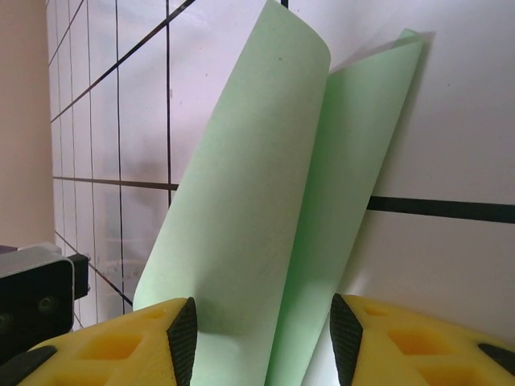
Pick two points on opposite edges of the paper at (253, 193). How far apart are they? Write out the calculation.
Real size ≈ 5.5 cm
Edge pixels: (188, 169), (356, 231)
Apparent size = √((356 − 188)² + (231 − 169)²) = 179 px
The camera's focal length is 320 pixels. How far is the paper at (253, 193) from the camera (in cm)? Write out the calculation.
Depth = focal length × real size ÷ apparent size = 320 × 5.5 ÷ 179 = 9.8 cm
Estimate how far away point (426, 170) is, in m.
0.080
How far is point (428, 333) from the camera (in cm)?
6.9
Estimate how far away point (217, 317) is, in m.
0.099
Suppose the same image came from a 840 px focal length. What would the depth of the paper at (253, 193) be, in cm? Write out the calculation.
Depth = focal length × real size ÷ apparent size = 840 × 5.5 ÷ 179 = 25.8 cm
